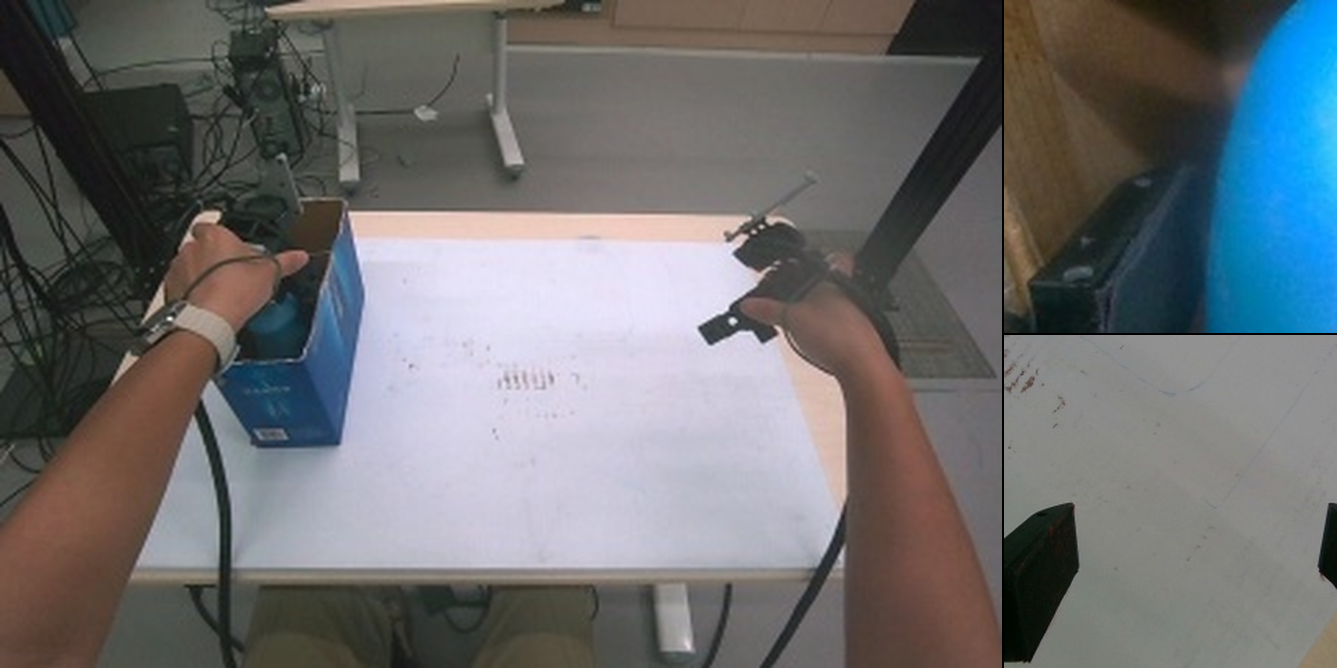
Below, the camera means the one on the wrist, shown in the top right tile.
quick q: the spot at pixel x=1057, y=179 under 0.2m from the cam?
yes
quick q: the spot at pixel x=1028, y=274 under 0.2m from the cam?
yes
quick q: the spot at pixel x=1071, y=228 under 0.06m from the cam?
no
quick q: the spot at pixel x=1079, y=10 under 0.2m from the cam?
yes
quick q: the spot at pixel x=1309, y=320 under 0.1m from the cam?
yes
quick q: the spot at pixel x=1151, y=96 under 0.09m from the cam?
no
